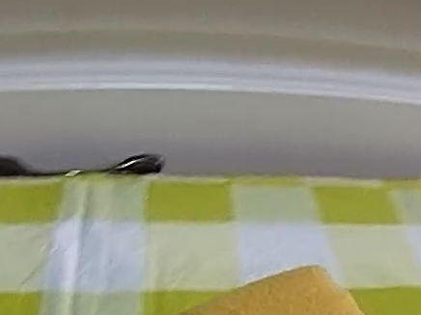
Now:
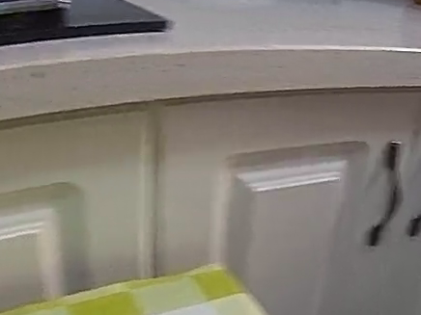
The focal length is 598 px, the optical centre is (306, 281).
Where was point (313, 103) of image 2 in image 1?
out of view
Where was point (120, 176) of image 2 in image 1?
out of view
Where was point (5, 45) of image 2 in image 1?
out of view
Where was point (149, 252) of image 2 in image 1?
out of view
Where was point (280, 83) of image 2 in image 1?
out of view
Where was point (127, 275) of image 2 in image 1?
out of view
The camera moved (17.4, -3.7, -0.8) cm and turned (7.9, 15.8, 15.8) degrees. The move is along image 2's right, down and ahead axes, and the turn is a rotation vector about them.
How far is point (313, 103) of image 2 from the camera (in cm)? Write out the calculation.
In image 1: out of view, so can't triangulate
Depth: about 54.0 cm
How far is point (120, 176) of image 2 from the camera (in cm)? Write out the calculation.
In image 1: out of view, so can't triangulate
Depth: about 47.3 cm
